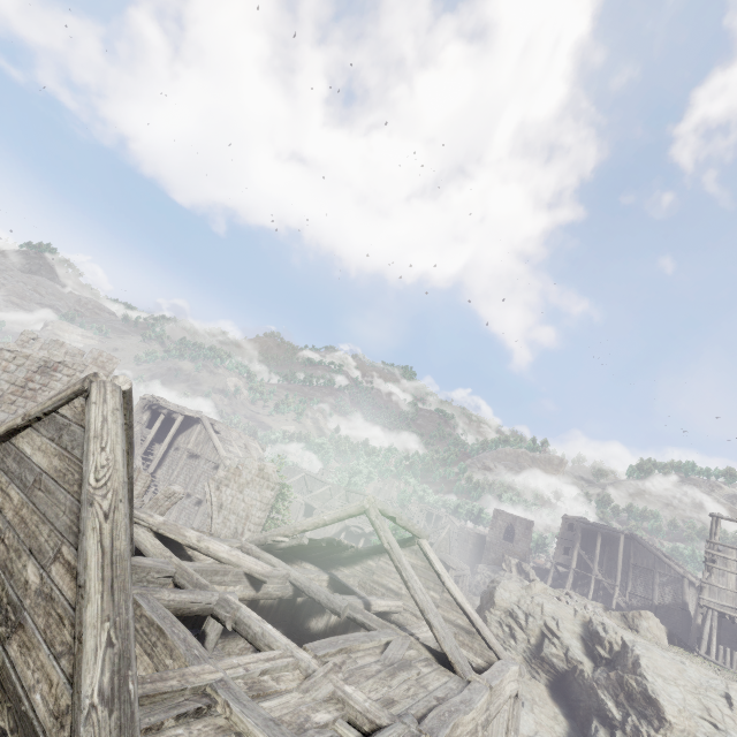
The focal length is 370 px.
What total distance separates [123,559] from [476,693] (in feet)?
28.5

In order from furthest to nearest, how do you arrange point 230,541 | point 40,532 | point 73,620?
1. point 230,541
2. point 40,532
3. point 73,620

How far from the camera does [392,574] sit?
15617 millimetres

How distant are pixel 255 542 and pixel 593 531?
4401 centimetres

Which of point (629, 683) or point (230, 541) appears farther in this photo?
point (629, 683)

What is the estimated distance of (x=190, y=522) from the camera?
28656 millimetres

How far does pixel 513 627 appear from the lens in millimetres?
20859

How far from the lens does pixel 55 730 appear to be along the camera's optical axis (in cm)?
295

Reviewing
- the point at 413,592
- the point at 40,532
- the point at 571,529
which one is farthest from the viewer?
the point at 571,529

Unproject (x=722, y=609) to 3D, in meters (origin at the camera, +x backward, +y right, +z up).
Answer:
(-21.33, 20.49, -13.96)

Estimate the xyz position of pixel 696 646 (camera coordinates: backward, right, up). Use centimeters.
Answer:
(-2139, 1902, -1614)

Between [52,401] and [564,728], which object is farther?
[564,728]

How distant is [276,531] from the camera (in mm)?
13516

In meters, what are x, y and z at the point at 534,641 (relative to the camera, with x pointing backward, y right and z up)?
(-20.02, 9.04, -14.86)

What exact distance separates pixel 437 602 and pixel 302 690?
9.96 metres

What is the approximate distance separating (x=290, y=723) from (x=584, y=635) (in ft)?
68.9

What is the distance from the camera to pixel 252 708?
4871mm

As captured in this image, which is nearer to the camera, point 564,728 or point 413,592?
point 413,592

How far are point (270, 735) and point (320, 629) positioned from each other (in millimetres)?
13396

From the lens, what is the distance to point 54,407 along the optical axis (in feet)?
18.6

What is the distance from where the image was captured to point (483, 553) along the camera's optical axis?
59156 mm

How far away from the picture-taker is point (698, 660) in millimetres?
19484

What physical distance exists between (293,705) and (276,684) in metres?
0.44
